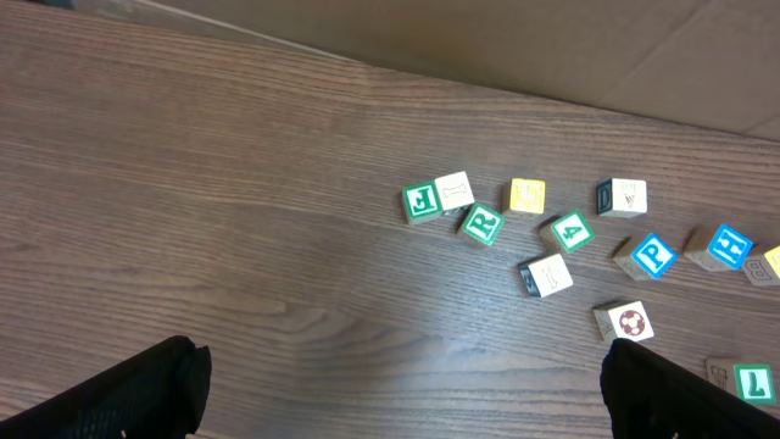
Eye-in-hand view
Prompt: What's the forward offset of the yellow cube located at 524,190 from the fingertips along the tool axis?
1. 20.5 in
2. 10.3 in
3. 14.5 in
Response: 2.

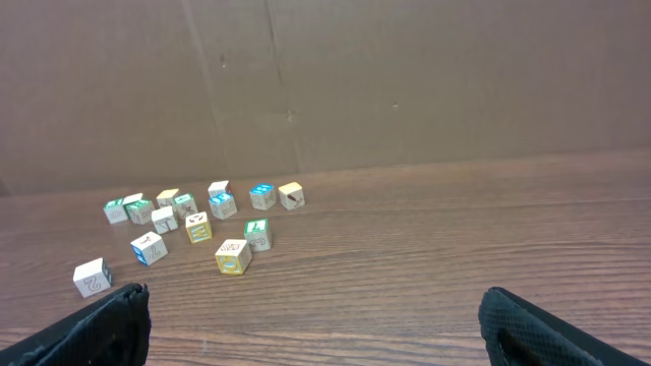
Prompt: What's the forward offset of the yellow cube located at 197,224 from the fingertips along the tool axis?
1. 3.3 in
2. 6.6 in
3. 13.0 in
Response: 3.

